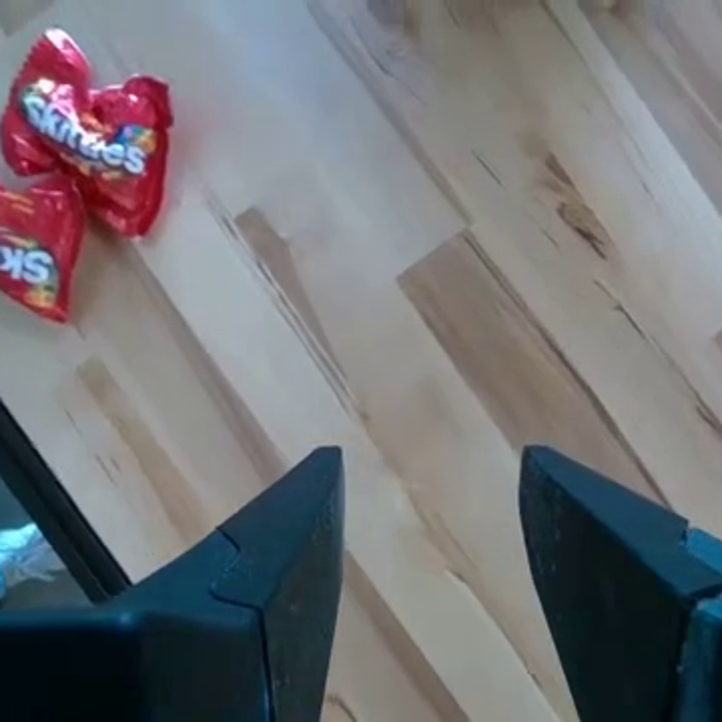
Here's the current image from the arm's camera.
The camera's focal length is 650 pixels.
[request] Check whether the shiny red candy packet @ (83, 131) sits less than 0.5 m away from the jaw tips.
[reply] yes
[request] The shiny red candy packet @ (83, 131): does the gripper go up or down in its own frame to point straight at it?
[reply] up
